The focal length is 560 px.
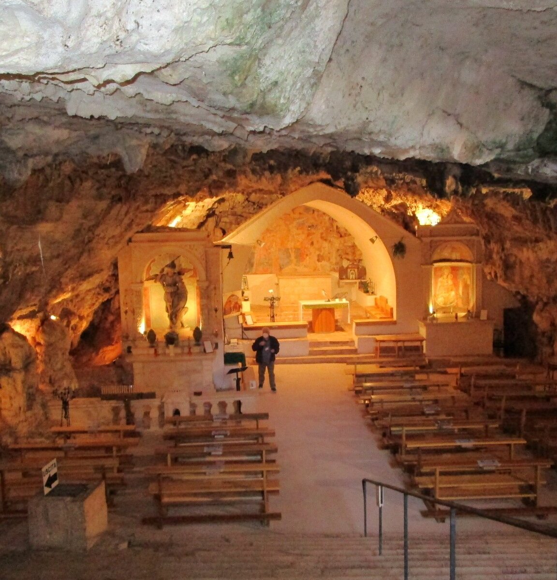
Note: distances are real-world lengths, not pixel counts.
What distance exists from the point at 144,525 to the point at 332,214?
13.6 metres

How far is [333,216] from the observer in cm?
1970

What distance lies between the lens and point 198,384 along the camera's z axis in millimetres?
14086

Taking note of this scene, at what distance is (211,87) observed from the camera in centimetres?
410

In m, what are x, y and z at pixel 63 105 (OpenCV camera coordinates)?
(-2.02, -1.73, 5.29)

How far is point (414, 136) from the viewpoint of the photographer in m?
5.56

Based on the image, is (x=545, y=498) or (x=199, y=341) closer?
(x=545, y=498)

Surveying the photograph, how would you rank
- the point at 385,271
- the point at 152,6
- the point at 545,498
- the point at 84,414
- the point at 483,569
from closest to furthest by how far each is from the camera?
the point at 152,6 < the point at 483,569 < the point at 545,498 < the point at 84,414 < the point at 385,271

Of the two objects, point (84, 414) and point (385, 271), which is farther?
point (385, 271)

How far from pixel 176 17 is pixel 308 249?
19.6 metres

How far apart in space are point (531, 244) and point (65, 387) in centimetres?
1216

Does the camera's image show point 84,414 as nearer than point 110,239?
Yes

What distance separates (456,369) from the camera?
15.6 meters

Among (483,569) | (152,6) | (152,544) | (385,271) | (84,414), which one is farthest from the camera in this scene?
(385,271)

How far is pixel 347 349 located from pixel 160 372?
19.1 feet

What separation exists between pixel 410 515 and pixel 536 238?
375 inches

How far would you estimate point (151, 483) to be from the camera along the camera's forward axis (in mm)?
8102

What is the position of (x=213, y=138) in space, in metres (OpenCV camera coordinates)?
(-0.77, -1.79, 6.62)

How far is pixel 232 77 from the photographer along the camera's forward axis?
12.8 feet

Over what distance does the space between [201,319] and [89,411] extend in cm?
437

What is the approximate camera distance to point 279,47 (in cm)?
375

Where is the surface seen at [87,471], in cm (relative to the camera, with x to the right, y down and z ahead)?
(-284, 270, 834)

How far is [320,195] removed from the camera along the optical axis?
17438 mm
